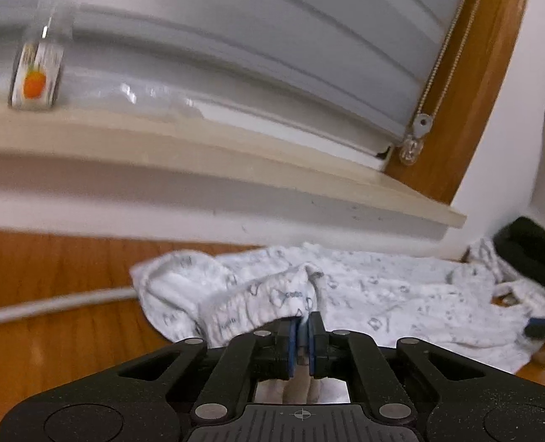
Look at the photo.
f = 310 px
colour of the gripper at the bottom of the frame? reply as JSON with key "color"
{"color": "black"}
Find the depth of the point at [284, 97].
about 37.5 cm
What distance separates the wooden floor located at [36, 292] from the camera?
about 17.7 cm
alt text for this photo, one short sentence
A black robot gripper reaches toward a crumpled item on a flat surface below a window.
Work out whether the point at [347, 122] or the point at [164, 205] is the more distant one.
the point at [347, 122]
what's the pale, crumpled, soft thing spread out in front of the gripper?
a piece of cloth
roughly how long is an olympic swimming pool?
50 metres
